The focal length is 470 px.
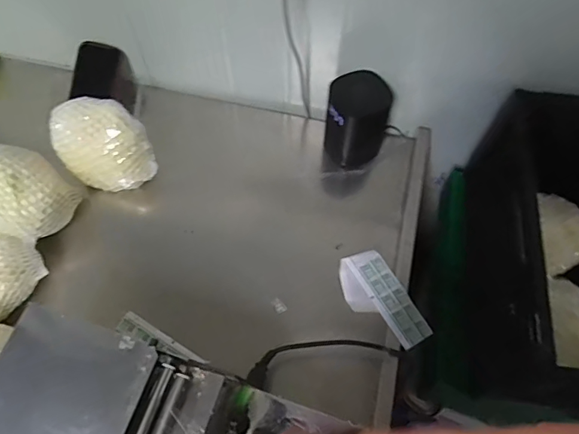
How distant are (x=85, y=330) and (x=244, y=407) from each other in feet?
0.68

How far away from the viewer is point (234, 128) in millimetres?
928

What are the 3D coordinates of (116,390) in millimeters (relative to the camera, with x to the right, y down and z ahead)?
(-195, 195, 527)

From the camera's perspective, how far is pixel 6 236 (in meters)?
0.71

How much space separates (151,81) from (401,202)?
0.53 metres

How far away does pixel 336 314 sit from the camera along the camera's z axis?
0.73m

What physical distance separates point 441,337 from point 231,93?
57.0 cm

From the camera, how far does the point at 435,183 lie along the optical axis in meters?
1.01

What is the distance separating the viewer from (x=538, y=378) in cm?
54.3

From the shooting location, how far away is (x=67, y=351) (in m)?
0.53

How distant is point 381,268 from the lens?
72.3 centimetres

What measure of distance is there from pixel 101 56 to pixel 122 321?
471 millimetres

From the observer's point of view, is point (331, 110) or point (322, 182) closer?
point (331, 110)

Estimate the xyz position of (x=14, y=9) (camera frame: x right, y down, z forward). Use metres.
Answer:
(-0.534, -0.403, 0.911)

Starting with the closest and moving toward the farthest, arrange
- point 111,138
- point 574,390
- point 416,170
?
point 574,390
point 111,138
point 416,170

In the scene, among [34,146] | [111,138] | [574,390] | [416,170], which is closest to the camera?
[574,390]

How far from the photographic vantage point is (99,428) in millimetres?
511

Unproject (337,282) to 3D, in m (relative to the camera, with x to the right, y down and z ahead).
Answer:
(0.077, 0.105, 0.748)

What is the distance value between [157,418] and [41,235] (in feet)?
1.23

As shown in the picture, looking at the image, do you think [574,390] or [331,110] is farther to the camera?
[331,110]

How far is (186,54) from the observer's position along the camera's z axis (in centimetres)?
82.7

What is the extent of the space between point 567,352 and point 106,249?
0.71m

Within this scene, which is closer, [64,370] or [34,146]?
[64,370]
